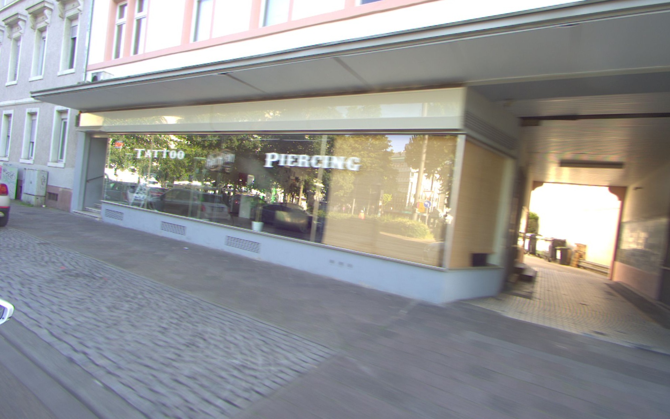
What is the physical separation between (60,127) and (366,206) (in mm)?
14183

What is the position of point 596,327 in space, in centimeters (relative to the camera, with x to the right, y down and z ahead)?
(422, 169, 559)

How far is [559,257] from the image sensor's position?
60.7ft

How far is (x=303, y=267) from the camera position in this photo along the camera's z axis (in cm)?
713

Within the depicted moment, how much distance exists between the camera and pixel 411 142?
6.21m

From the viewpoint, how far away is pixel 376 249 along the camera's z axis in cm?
635

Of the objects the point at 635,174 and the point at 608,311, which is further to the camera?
the point at 635,174

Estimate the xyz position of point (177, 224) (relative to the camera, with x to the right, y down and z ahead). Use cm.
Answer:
(-431, 15, 936)

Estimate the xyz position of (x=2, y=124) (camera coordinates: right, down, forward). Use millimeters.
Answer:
(-16202, -4390, 16712)

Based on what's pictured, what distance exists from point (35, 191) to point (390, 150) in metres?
14.6

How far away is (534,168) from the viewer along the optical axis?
11.9m

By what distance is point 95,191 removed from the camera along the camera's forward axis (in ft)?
42.1

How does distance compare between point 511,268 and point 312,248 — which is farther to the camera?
point 511,268

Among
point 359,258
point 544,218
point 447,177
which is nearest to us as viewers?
point 447,177

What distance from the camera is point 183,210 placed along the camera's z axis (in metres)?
12.9

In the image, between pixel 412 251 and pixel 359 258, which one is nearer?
pixel 412 251

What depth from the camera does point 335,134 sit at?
680 cm

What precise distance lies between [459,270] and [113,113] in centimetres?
1131

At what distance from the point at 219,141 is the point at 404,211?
38.2 ft

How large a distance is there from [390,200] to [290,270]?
2505 mm

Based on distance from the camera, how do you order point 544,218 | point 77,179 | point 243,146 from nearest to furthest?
point 77,179
point 243,146
point 544,218

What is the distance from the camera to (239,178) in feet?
61.2

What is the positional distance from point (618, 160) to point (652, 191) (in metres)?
2.13
